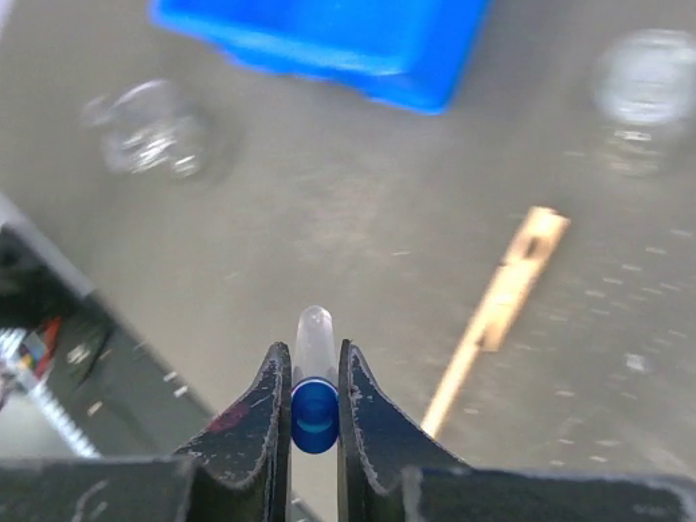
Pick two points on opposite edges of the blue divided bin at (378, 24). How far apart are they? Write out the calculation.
Actual size ≈ 18.2 cm
Edges: (191, 34), (474, 34)
Apparent size = 474 − 191 = 283 px
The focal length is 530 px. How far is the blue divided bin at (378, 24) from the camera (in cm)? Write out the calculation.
Distance from the camera = focal length × actual size ÷ apparent size = 530 × 18.2 ÷ 283 = 34.1 cm
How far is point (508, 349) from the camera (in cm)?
32.3
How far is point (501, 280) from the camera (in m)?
0.314
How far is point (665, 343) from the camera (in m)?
0.285
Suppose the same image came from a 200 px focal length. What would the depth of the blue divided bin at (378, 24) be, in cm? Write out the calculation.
Distance from the camera = focal length × actual size ÷ apparent size = 200 × 18.2 ÷ 283 = 12.9 cm
